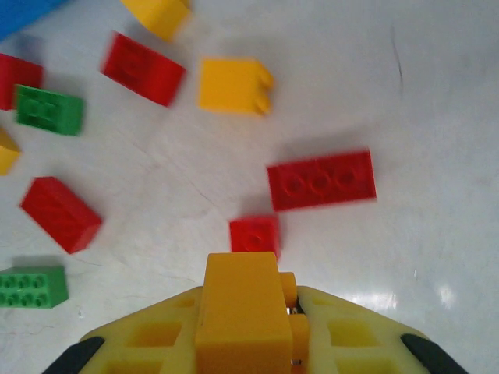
Based on the photo, the length of the small yellow brick at (236, 85) is estimated at 48 mm.
Between the small yellow brick at (236, 85) and the small green lego at (44, 109), the lens is nearest to the small yellow brick.
The distance separating the small yellow brick at (236, 85) and the small green lego at (44, 109) is roughly 164 mm.
In the real world, the longest dimension of the small green lego at (44, 109) is about 52 mm.
The estimated width of the small yellow brick at (236, 85) is 33 mm.
From the image, the width of the small green lego at (44, 109) is estimated at 30 mm.
